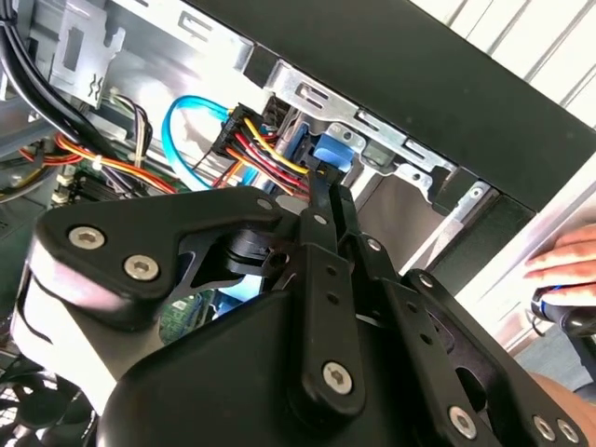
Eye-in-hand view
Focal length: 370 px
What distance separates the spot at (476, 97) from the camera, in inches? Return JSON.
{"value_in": 5}
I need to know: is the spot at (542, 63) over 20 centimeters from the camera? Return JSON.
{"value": true}
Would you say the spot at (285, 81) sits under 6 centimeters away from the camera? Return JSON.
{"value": false}
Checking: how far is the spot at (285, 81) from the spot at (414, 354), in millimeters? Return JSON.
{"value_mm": 101}
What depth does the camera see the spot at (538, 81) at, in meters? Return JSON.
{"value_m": 0.29}
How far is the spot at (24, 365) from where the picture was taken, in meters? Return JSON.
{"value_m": 0.35}
